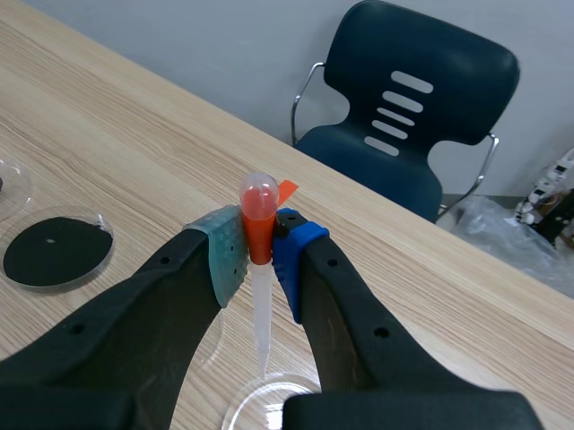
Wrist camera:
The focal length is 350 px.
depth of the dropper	5.0 inches
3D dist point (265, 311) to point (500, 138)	62.0 inches
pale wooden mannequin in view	no
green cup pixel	not in the image
